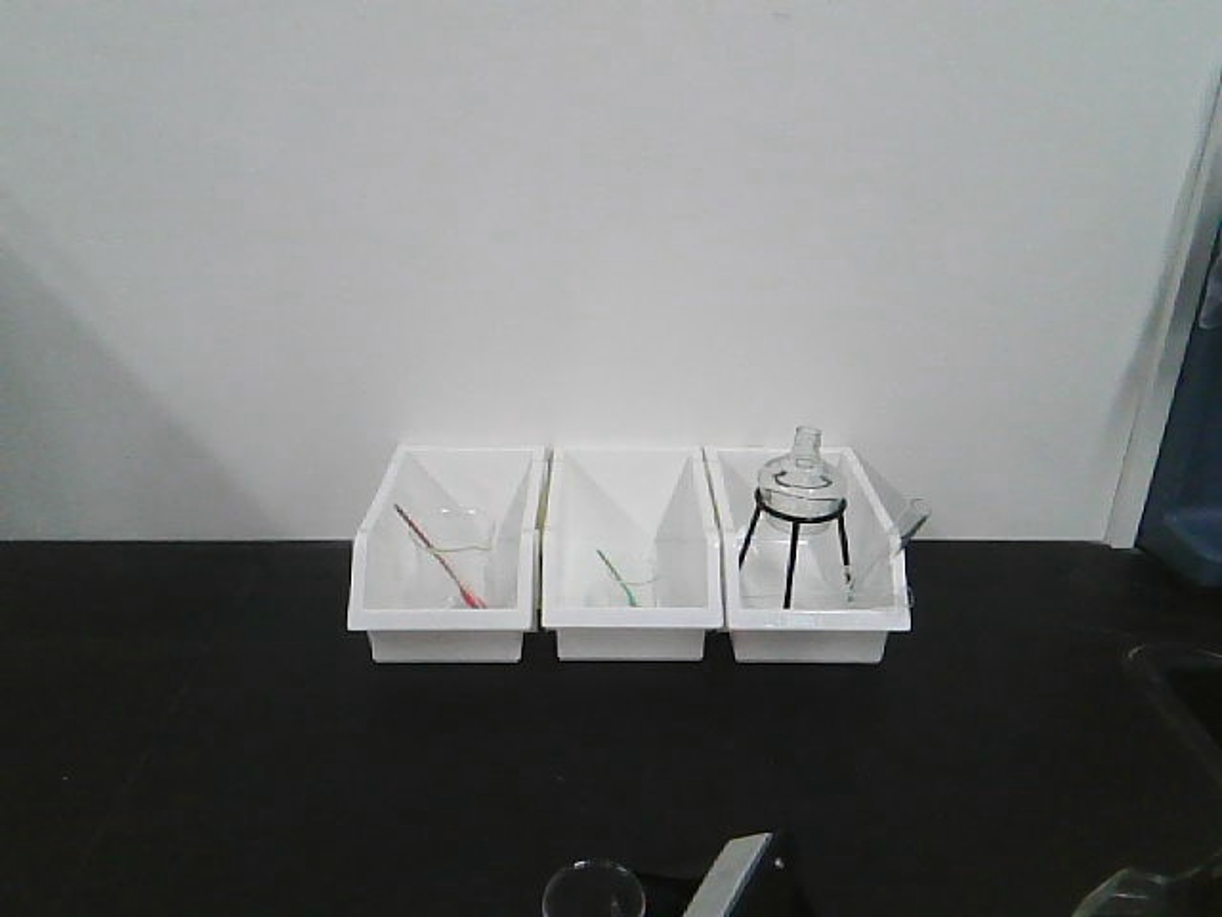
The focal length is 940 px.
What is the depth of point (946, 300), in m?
0.93
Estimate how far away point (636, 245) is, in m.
0.90
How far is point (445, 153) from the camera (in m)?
0.86
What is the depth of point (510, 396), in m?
0.96
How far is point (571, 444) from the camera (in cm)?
97.9
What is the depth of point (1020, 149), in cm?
86.7
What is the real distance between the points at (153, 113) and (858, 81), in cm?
63.5
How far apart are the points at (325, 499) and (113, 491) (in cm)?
22.8
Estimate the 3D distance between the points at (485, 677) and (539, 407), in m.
0.29
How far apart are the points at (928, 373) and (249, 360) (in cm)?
68.5
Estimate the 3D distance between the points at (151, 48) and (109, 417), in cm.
36.5
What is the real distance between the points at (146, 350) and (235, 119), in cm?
25.2
